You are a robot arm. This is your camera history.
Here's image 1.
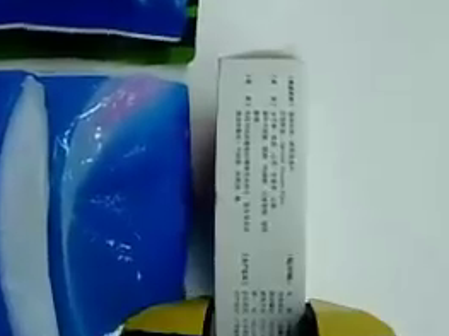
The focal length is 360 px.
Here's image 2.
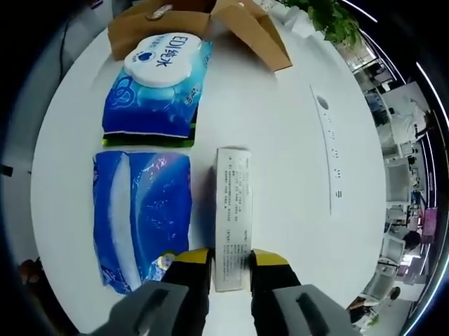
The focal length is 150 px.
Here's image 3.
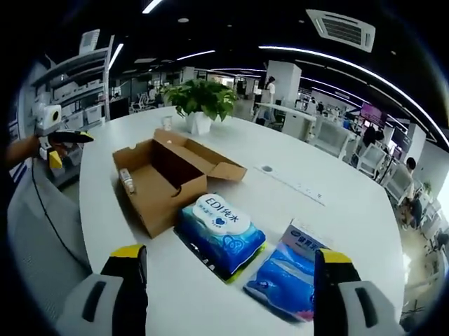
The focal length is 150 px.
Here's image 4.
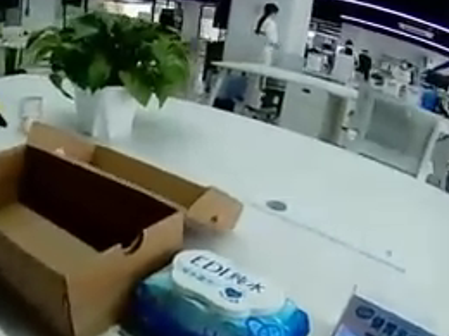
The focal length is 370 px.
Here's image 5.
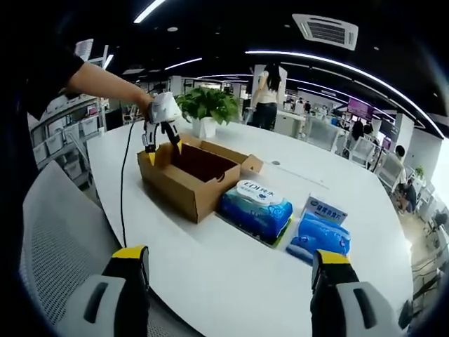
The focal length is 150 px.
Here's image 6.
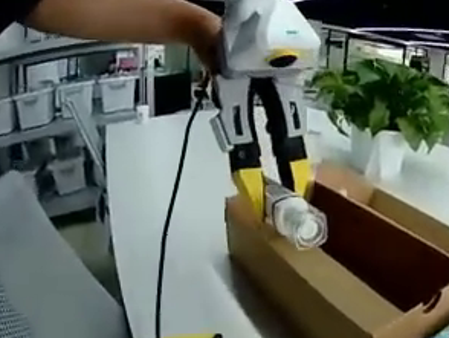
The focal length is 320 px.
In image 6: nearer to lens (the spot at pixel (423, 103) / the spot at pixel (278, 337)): the spot at pixel (278, 337)
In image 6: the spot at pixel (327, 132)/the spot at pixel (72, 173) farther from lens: the spot at pixel (72, 173)
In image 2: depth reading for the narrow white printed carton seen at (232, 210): 100 mm
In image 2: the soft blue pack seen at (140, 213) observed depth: 88 mm
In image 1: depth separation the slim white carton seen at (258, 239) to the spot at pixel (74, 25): 25 mm
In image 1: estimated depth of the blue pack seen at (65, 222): 98 mm
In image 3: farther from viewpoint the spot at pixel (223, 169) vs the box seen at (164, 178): the box seen at (164, 178)
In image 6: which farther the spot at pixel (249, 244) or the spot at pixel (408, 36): the spot at pixel (408, 36)
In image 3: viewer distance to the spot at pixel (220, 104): 660 mm
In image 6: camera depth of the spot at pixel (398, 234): 338 mm
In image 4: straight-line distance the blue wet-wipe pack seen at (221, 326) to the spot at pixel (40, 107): 763 mm
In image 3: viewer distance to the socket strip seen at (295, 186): 463 mm
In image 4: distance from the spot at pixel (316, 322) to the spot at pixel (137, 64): 634 mm
